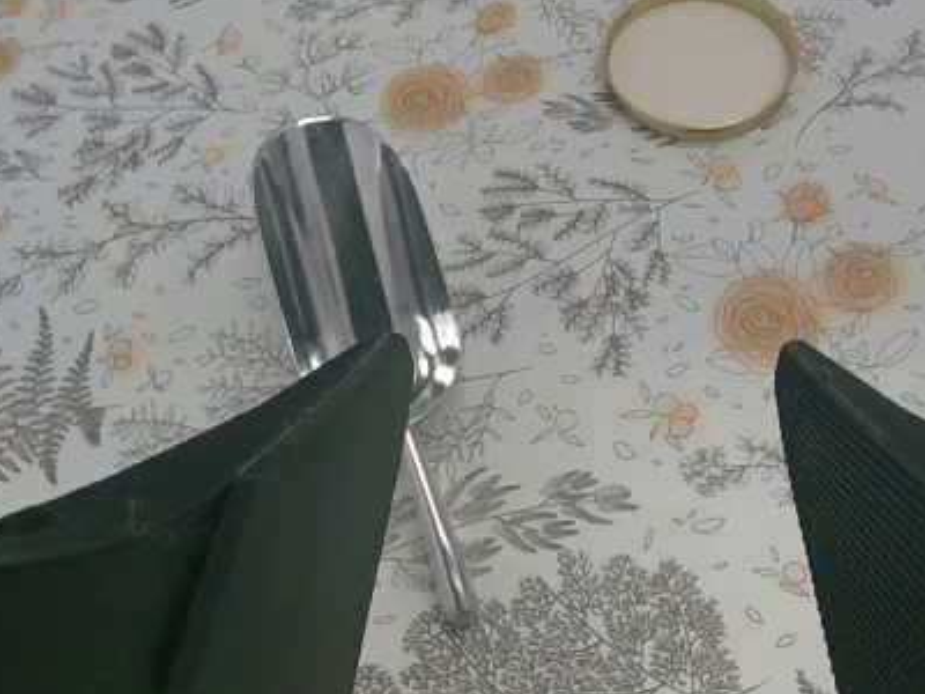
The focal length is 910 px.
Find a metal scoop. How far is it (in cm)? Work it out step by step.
Location: (352, 262)
Edge pixels: (309, 118), (460, 621)
Apparent size = √((460 - 309)² + (621 - 118)²) = 525 px
Real size ≈ 18.5 cm
Depth = focal length · real size / apparent size = 910 · 18.5 / 525 = 32.1 cm
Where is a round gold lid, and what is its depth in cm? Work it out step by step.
Location: (697, 54)
Edge pixels: (604, 60), (796, 60)
Apparent size = 796 - 604 = 192 px
Real size ≈ 8.6 cm
Depth = focal length · real size / apparent size = 910 · 8.6 / 192 = 40.8 cm
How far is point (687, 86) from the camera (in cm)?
40.1
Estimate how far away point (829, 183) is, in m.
0.37
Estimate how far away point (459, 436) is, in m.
0.33
